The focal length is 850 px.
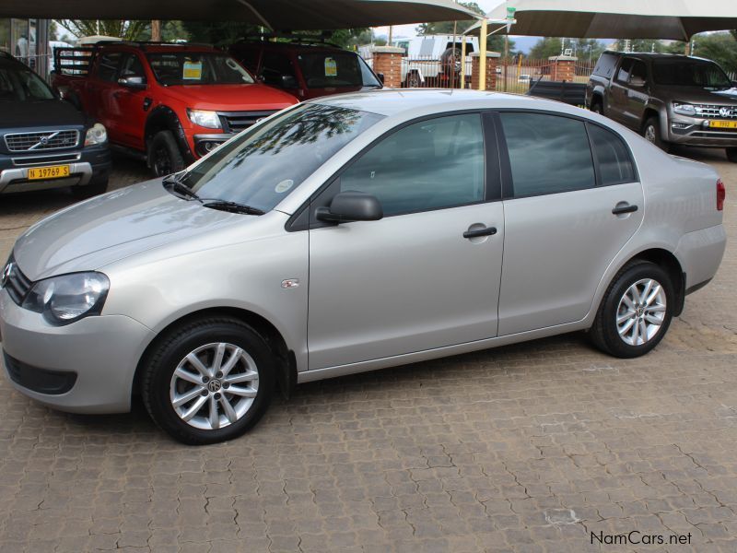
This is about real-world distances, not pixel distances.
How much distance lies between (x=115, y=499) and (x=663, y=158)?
3934 mm

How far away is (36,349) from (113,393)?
0.41 meters

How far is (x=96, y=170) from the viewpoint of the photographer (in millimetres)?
10016

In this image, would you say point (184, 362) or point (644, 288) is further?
point (644, 288)

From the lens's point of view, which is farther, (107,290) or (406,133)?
(406,133)

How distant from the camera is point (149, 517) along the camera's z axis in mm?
3631

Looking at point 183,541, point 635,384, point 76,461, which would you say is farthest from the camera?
point 635,384

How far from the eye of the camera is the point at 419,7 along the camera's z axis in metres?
13.5

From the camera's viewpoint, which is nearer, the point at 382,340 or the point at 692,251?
the point at 382,340

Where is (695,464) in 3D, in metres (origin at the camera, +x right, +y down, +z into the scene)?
(1.61, 0.93, 4.18)

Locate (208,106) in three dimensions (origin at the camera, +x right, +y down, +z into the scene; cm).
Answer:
(-197, -210, 1047)

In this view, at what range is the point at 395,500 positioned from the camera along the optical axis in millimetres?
3799

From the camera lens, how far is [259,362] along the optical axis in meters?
4.23

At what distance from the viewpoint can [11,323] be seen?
4066 millimetres

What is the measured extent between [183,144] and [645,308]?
6.66 metres

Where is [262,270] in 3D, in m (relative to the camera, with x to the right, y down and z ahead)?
(-0.52, -0.03, 4.14)

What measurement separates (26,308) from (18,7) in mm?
12965

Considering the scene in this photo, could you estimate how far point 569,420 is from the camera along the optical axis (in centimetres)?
464

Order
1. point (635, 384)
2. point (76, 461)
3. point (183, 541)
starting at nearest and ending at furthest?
point (183, 541), point (76, 461), point (635, 384)

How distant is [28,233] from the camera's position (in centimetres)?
483

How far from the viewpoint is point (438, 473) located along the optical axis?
13.3 ft

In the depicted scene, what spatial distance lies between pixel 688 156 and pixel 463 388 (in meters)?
13.1

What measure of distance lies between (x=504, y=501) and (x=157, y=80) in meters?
9.06
